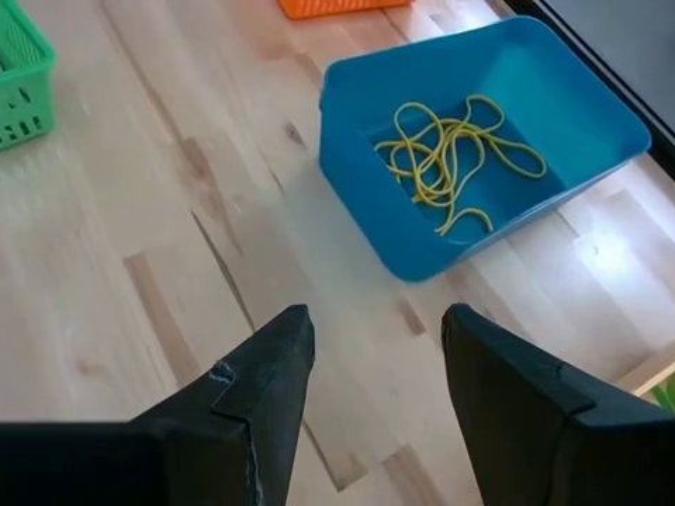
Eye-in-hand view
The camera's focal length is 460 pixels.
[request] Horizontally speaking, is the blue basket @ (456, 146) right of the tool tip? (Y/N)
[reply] Y
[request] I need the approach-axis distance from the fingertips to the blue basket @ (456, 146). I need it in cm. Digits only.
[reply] 24.2
